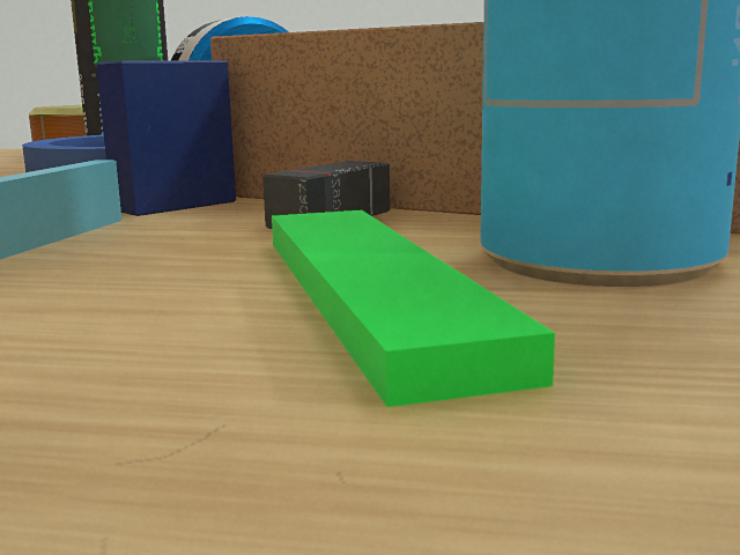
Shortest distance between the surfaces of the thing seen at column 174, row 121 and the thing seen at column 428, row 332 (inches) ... 3.3
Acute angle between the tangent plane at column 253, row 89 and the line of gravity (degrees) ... 0
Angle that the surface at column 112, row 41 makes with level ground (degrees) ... 90
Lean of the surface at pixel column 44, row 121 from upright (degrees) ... 0
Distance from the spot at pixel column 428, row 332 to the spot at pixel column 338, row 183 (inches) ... 6.0
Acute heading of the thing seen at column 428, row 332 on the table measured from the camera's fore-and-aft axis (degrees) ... 14
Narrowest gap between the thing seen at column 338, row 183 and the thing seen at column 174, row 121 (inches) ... 2.1
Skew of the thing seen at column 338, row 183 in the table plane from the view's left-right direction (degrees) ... 55
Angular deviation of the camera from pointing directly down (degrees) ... 76
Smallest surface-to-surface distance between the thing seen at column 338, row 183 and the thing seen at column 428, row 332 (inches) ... 0.6
